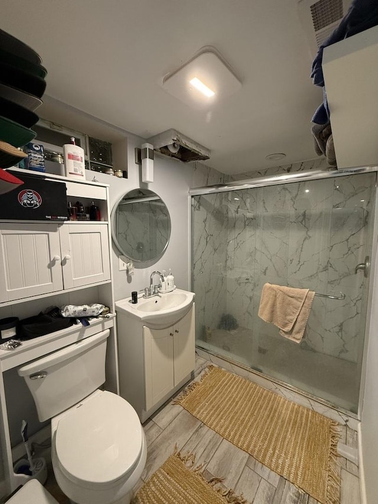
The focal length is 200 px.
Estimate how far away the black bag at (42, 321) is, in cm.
114.5
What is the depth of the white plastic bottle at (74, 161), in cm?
121.0
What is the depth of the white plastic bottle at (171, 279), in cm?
194.5
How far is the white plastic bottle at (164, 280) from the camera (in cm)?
191.3
